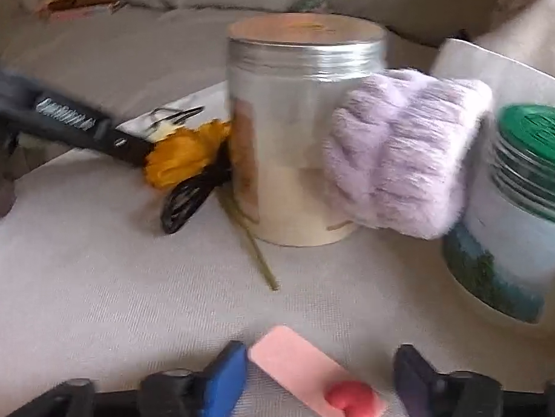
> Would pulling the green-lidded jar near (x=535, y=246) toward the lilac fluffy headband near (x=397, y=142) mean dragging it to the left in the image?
Yes
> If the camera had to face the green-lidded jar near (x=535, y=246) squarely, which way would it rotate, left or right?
Right
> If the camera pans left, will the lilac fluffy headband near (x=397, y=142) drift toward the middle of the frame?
No
